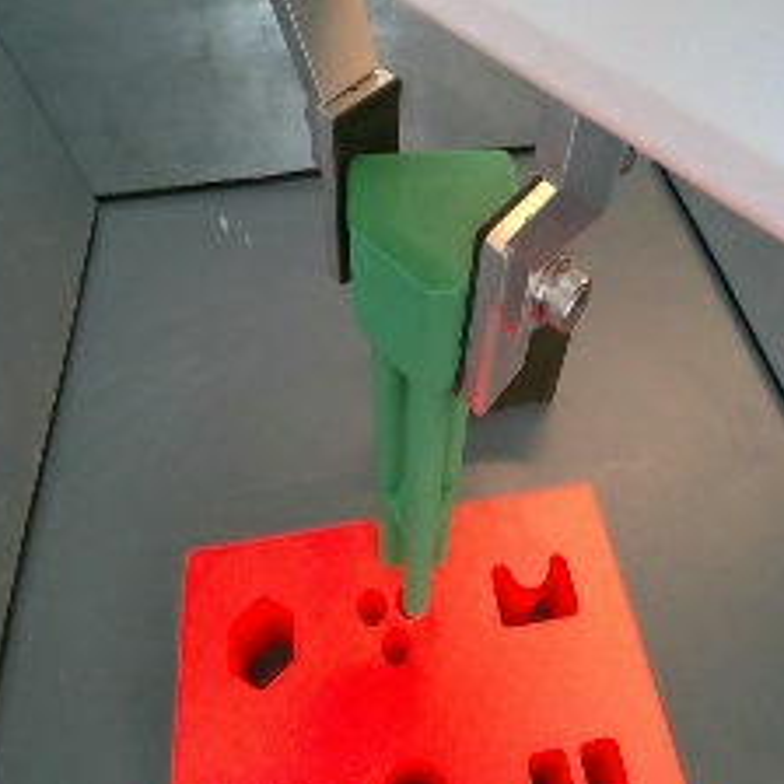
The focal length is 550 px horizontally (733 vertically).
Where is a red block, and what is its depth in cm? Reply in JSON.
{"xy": [526, 705], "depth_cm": 25.8}
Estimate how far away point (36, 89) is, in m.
0.471
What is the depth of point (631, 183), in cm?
51.9
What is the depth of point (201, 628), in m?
0.277
